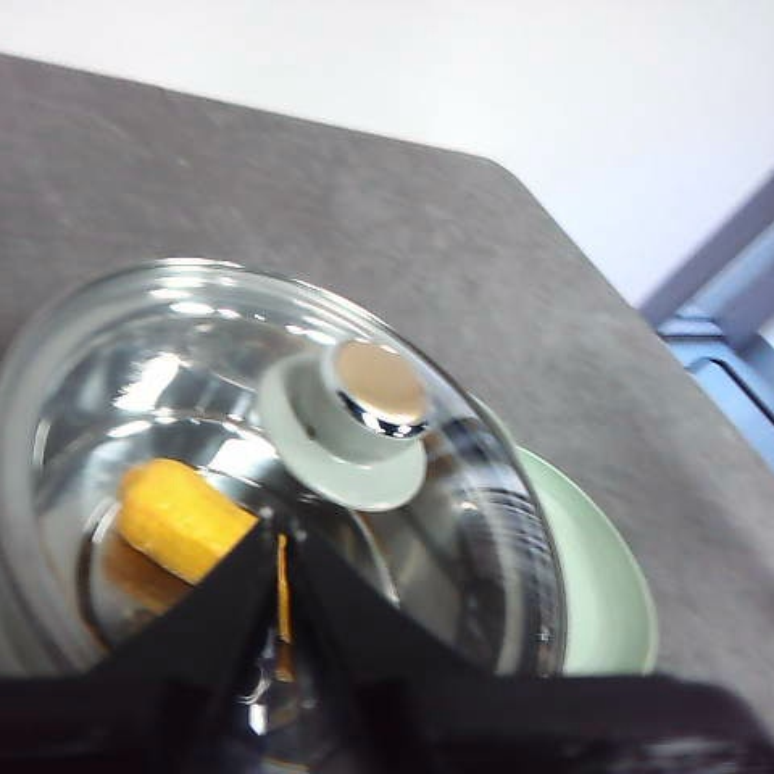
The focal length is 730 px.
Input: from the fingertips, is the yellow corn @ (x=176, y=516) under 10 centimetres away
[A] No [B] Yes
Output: A
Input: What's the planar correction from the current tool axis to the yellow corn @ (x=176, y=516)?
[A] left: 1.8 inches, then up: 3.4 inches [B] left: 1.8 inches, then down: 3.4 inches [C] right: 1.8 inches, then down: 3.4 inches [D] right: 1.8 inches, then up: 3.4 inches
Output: B
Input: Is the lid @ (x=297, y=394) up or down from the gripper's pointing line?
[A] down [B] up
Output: A
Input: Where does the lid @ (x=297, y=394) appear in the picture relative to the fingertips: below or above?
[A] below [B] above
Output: B
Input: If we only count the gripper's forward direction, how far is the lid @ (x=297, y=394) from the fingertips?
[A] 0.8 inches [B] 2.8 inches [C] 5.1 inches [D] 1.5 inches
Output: C
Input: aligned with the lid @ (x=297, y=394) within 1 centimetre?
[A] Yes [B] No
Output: B
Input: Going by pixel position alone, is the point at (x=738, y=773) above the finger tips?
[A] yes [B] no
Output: B
